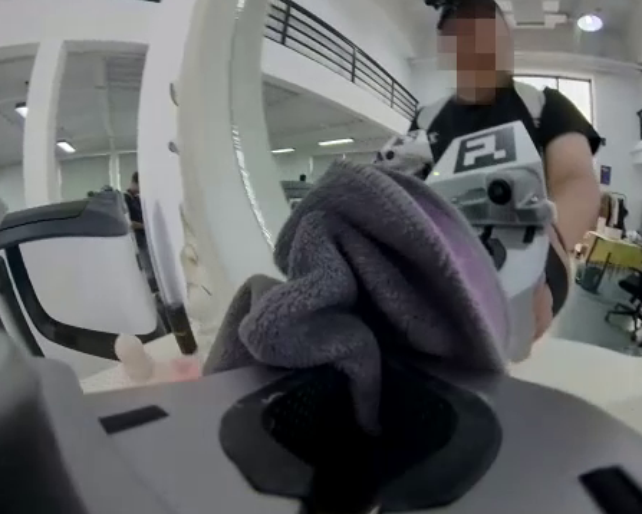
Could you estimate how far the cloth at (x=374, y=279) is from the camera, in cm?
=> Roughly 8.6 cm.
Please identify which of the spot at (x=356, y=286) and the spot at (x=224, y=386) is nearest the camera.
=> The spot at (x=224, y=386) is nearer the lens.
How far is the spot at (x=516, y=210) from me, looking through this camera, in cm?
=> 9.8 cm, roughly.
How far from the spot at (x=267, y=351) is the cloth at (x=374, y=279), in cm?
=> Looks like 4.9 cm.
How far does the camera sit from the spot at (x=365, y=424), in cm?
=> Approximately 9.3 cm.
